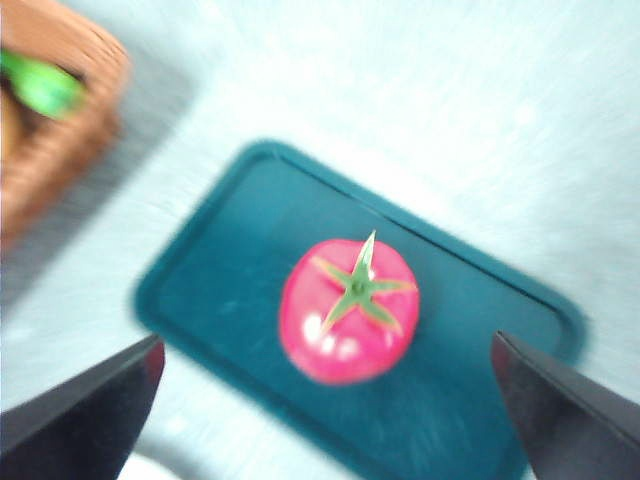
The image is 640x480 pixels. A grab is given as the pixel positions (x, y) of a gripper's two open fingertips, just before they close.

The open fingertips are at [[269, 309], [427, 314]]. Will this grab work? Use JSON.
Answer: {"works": true}

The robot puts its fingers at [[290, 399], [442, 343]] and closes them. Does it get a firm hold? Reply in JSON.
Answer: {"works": false, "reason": "slips"}

